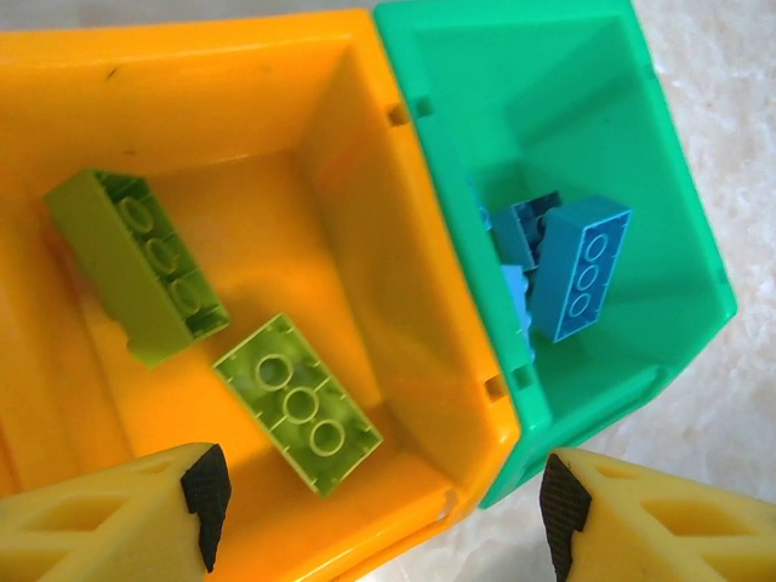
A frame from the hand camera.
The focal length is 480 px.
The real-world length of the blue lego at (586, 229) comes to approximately 69 millimeters.
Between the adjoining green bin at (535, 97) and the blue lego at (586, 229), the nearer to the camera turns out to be the blue lego.
